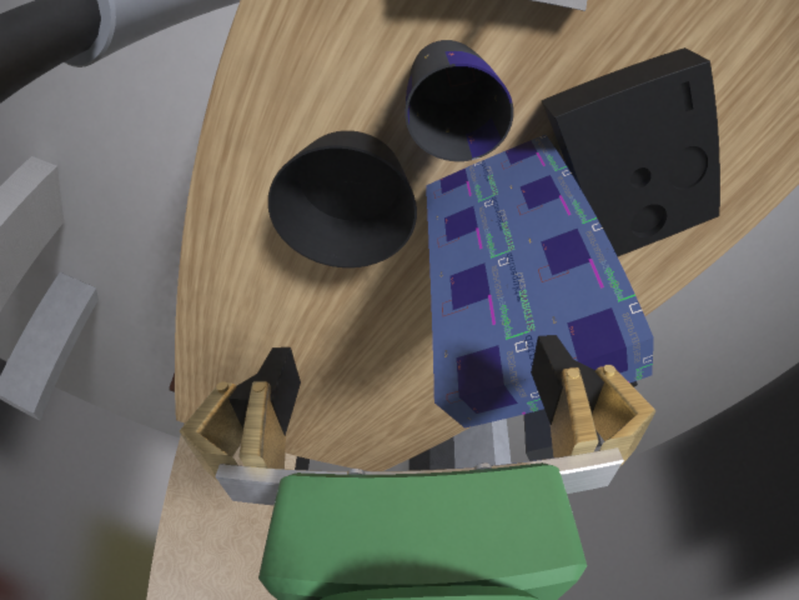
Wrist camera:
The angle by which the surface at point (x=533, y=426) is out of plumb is 17°.
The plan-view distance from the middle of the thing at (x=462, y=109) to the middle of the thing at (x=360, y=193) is 5.0 inches.
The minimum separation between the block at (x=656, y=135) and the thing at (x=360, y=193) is 4.7 inches.
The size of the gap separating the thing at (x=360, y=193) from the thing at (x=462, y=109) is 1.5 inches.
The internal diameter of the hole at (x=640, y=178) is 0.8 inches.
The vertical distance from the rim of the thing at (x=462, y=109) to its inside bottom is 3.5 inches.
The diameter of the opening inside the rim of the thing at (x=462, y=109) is 2.3 inches.
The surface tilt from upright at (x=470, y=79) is 90°.
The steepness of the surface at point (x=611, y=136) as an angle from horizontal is 0°.
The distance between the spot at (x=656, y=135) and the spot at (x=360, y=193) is 10.3 inches.
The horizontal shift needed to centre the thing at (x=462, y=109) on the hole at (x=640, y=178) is 7.1 inches.
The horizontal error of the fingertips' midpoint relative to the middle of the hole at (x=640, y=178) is 7.6 inches.
